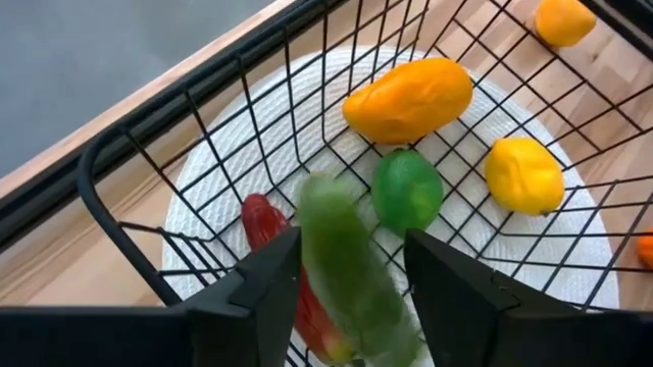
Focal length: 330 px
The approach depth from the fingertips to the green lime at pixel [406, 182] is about 0.126 metres.
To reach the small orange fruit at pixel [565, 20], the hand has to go right.
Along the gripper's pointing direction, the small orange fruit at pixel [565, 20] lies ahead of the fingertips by 0.279 metres.
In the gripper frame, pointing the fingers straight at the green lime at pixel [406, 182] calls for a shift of 0.045 metres right and 0.023 metres down.
